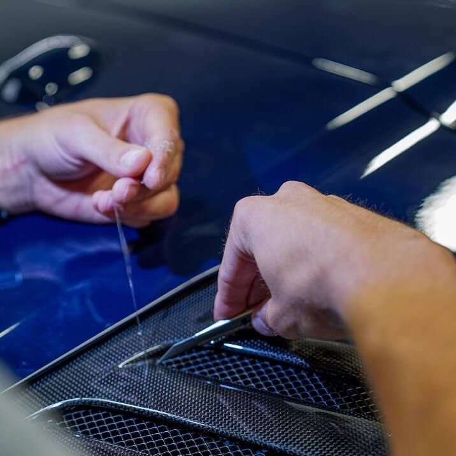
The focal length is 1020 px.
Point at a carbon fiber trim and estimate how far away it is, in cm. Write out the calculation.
Pixel: (220, 387)
Edges: (29, 380), (370, 405)
Size in pixels = sqrt((370 - 29)^2 + (405 - 380)^2) = 342 px
True size ≈ 24.4 cm
Distance from the camera = focal length * true size / size in pixels = 1020 * 24.4 / 342 = 72.8 cm
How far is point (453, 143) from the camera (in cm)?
88.8
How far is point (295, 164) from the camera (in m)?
0.897
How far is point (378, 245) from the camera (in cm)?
59.7
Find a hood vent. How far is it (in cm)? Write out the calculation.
Pixel: (144, 433)
Edges: (47, 420), (269, 454)
Size in pixels = sqrt((269 - 47)^2 + (454 - 420)^2) = 225 px
True size ≈ 15.4 cm
Distance from the camera = focal length * true size / size in pixels = 1020 * 15.4 / 225 = 69.8 cm
